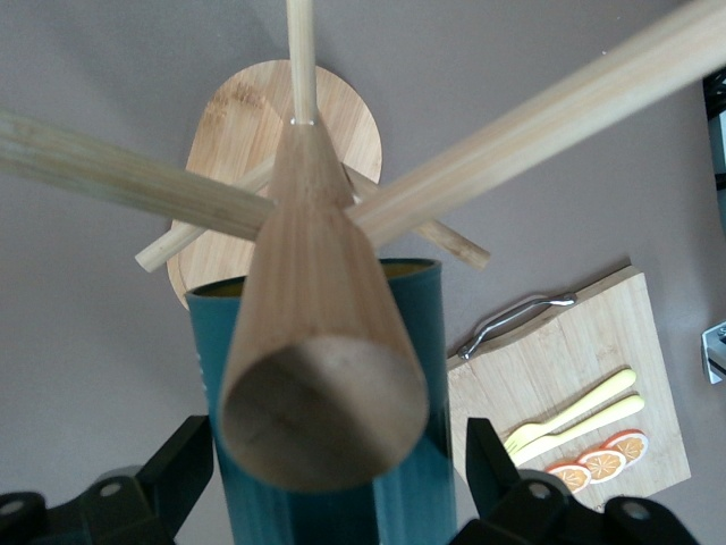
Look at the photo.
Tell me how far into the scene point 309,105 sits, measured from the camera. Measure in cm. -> Point 309,105 sits about 16.9 cm away.
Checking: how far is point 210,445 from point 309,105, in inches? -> About 5.1 in apart.
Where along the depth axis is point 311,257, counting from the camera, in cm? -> The camera is 6.3 cm from point 311,257.
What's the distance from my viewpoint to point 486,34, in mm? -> 299 mm or so.
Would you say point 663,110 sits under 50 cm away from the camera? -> yes
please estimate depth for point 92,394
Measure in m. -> I'd say 0.383 m.
